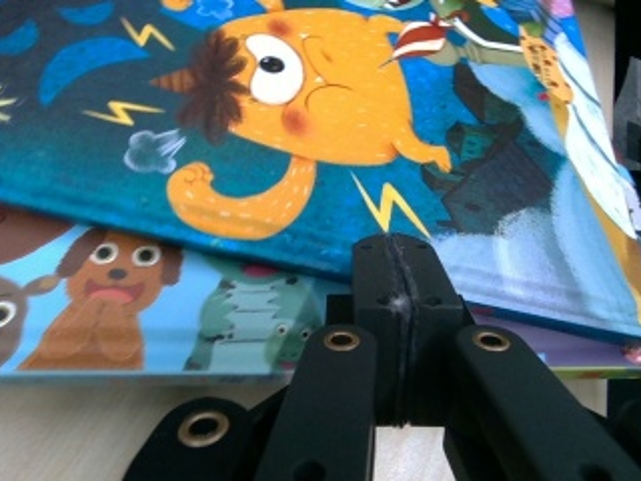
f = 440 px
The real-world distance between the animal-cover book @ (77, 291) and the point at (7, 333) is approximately 16 millimetres.
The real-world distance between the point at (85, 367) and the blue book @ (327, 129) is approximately 87 millimetres.
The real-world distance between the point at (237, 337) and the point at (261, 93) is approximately 78 millimetres.
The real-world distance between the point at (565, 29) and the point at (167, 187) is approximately 200 millimetres.
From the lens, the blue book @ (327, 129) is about 130 millimetres away.
